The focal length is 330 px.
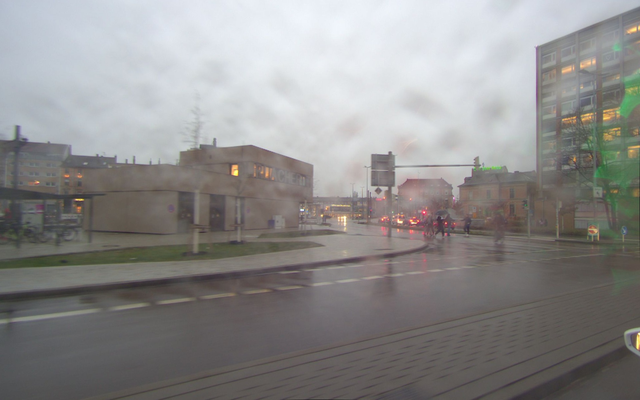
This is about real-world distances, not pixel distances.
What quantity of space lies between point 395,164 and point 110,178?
2118 cm

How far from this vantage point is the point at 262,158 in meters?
31.9

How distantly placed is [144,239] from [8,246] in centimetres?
537

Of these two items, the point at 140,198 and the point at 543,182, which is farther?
the point at 543,182

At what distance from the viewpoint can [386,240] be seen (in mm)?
17512

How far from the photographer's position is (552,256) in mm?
24044

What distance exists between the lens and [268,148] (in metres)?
32.6

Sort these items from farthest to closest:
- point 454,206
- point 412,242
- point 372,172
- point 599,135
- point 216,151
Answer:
point 454,206
point 216,151
point 372,172
point 412,242
point 599,135

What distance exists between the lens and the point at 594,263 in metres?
22.7

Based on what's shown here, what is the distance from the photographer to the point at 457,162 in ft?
86.3

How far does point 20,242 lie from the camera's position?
51.5 feet

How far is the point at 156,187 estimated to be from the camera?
21.9 metres

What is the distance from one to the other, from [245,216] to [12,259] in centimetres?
1867

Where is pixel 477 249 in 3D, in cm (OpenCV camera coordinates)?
(2681, 785, 5685)

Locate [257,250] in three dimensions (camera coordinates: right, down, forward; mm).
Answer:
(-2587, 1836, 13002)

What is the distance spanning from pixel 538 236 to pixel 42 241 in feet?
107

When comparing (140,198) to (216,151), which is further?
(216,151)

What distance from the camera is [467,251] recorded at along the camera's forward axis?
188ft

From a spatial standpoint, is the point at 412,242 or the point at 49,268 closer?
the point at 49,268

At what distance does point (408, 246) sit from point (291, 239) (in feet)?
24.4

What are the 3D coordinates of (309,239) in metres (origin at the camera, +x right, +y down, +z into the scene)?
(-0.72, 2.04, 18.77)

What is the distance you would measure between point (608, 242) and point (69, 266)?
29.6 metres

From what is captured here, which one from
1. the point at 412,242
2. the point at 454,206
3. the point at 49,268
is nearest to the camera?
the point at 49,268
